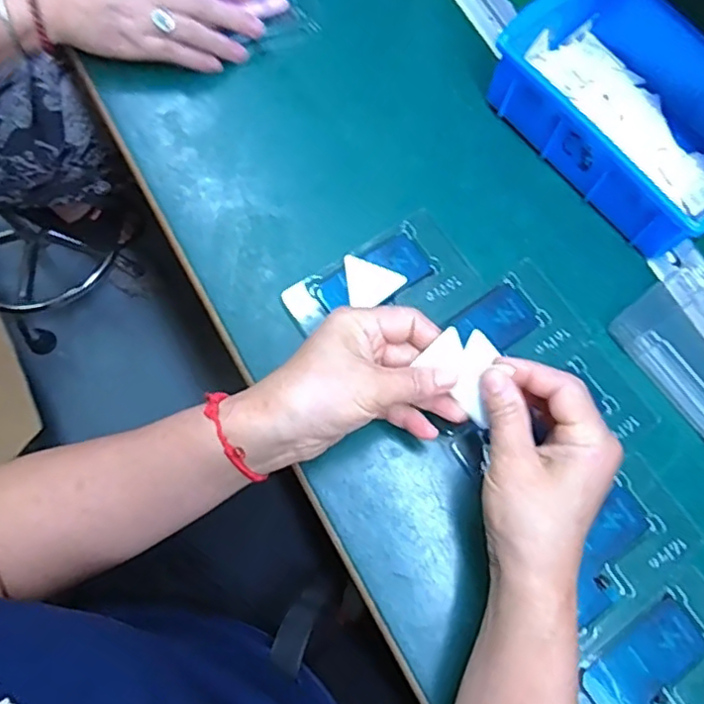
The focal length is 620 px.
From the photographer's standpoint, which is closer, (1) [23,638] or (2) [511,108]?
(1) [23,638]

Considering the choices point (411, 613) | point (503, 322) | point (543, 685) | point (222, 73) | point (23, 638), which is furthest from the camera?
point (222, 73)

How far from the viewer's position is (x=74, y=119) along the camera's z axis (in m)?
0.692

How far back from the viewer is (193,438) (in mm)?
351

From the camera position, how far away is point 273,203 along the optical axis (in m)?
0.468

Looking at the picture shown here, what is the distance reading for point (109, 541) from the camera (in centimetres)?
36.9

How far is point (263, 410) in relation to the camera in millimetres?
340

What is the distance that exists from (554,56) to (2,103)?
1.773 feet

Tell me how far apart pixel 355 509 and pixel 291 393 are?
4.51 inches

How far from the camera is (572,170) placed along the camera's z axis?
451 millimetres

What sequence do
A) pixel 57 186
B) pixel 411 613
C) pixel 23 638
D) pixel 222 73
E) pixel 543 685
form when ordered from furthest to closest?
pixel 57 186 → pixel 222 73 → pixel 411 613 → pixel 543 685 → pixel 23 638

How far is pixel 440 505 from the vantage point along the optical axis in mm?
408

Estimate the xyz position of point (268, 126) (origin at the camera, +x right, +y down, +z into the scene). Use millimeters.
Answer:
(-64, -175, 486)

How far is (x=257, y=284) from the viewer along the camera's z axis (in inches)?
17.75

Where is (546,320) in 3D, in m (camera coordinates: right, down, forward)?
(0.138, -0.023, 0.435)

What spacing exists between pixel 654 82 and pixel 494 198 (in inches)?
6.66

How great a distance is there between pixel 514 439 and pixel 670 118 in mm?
335

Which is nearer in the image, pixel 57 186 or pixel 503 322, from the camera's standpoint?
pixel 503 322

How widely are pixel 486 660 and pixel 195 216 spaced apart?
0.347 metres

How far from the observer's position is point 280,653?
0.457 metres

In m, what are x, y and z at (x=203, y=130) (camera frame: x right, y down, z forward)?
(-0.114, -0.171, 0.486)

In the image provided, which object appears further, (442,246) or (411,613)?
(442,246)

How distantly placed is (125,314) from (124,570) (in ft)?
2.572
